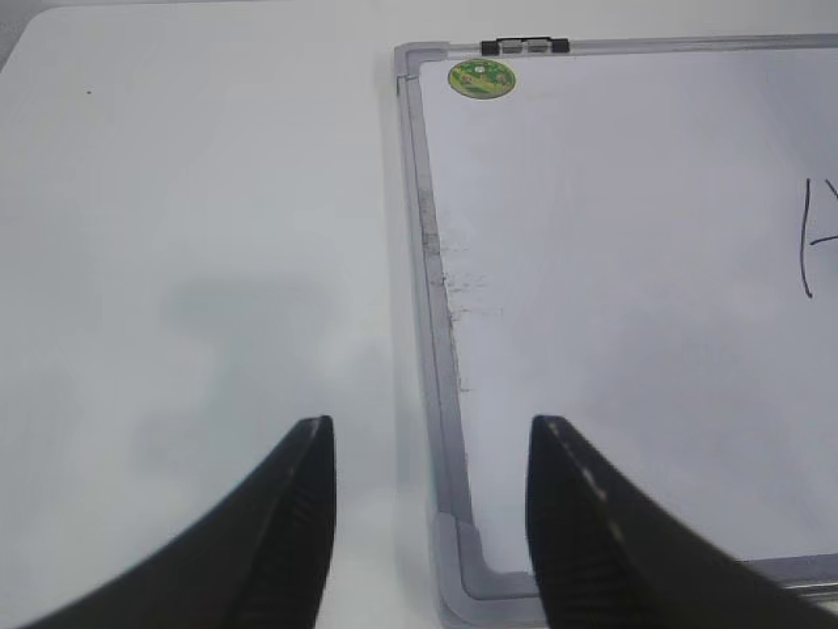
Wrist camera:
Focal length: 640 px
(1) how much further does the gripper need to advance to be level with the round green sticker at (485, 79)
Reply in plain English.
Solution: For the fingertips to be even with the round green sticker at (485, 79), the arm must advance 41.7 cm.
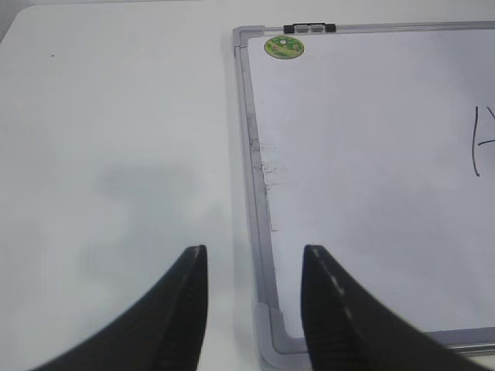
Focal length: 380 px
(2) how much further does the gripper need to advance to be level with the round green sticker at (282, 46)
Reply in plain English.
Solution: For the fingertips to be even with the round green sticker at (282, 46), the arm must advance 41.8 cm.
